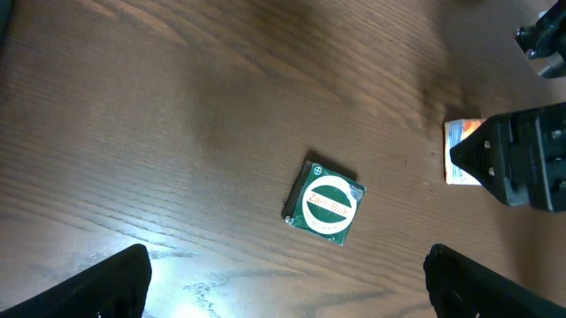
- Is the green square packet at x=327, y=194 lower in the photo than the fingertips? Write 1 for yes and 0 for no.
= 0
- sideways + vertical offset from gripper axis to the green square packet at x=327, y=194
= right: 40 mm; down: 76 mm
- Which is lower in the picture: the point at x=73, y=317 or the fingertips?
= the point at x=73, y=317
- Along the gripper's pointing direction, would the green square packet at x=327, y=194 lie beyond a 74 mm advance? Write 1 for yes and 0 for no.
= 1
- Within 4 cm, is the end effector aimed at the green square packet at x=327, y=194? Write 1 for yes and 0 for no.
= 0
